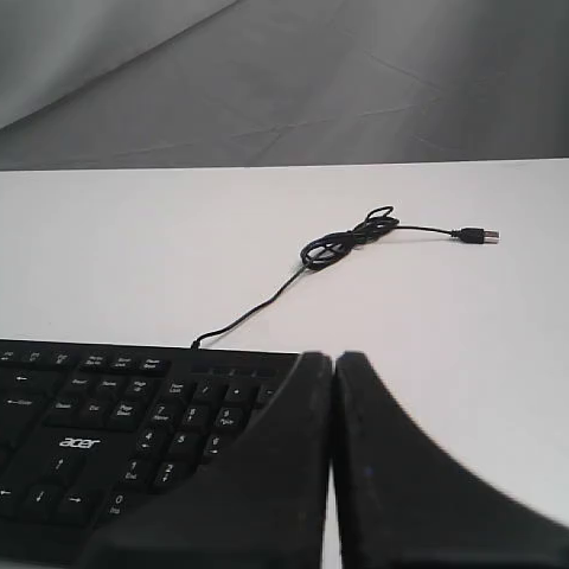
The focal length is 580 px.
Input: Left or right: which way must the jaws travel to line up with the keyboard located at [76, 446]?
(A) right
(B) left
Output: B
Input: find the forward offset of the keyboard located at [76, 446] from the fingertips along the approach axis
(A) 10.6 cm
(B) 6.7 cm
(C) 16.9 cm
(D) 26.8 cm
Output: C
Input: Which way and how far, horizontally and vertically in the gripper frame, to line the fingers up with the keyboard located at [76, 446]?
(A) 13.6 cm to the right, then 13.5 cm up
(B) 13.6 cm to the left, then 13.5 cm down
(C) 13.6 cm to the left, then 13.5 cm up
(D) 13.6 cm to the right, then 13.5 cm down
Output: B
